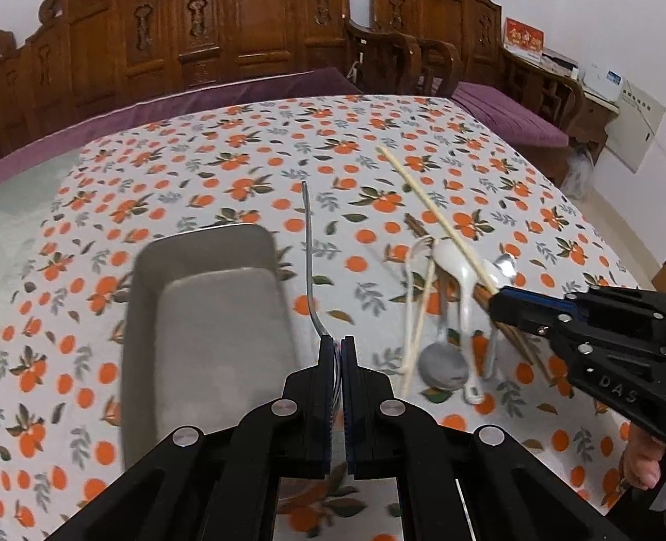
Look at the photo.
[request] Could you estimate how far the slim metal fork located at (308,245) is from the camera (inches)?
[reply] About 12.6 in from the camera.
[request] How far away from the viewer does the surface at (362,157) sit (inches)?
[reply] That's 17.4 in.
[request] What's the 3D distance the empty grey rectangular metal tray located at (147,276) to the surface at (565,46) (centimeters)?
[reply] The distance is about 221.8 cm.
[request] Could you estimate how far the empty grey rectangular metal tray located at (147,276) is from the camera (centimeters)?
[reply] About 24.2 cm.
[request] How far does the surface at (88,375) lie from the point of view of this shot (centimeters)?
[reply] Maybe 20.9 cm.
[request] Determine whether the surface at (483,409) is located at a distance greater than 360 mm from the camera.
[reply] No
